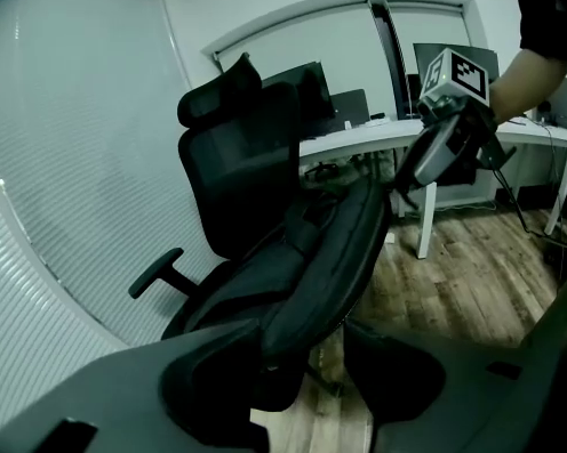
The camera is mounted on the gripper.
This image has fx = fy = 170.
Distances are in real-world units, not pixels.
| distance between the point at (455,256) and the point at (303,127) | 148 cm |
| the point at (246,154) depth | 57 cm |
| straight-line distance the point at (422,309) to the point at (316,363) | 67 cm |
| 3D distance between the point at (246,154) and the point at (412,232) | 141 cm |
